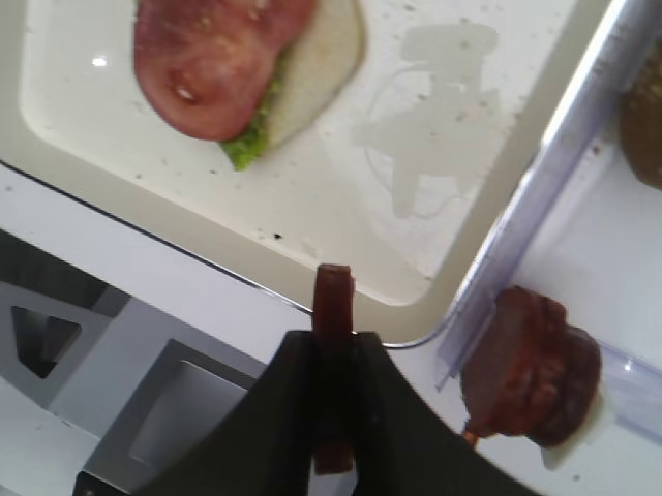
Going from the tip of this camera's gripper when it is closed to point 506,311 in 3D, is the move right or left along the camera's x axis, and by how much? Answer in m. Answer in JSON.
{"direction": "right", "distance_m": 0.071}

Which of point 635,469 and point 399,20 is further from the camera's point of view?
point 635,469

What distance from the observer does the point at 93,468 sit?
32.8 cm

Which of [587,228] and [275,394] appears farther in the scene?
[587,228]

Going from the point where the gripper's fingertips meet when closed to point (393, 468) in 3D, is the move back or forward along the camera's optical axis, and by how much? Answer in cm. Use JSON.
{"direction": "back", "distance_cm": 5.2}

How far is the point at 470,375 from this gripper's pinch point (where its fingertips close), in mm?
118

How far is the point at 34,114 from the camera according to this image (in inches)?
10.56

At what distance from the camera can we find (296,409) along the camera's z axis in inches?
3.34

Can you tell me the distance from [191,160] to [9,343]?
28.4 centimetres

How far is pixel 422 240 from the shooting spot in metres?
0.244

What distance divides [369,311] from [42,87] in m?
0.203

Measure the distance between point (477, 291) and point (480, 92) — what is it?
0.311ft

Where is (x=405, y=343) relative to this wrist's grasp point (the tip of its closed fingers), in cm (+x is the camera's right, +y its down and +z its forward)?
(3.4, 2.0, 12.0)

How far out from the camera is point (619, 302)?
234 millimetres

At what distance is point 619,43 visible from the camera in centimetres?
19.0

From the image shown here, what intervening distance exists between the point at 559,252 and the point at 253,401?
189 millimetres

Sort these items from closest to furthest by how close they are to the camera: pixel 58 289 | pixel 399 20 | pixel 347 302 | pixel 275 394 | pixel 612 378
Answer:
pixel 275 394
pixel 347 302
pixel 399 20
pixel 612 378
pixel 58 289

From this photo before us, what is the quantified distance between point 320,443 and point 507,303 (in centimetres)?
13.2

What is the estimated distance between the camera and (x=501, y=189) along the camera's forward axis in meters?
0.228

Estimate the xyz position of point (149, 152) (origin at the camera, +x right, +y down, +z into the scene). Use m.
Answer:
(-0.095, -0.041, 0.261)

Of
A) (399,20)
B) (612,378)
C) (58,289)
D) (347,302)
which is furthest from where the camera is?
(58,289)

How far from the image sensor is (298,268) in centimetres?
26.2

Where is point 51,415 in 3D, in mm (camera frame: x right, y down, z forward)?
(-240, 156, 432)

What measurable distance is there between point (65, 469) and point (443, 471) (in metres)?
0.470

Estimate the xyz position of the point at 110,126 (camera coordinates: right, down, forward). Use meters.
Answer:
(-0.115, -0.054, 0.261)

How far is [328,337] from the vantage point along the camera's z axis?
0.108 meters
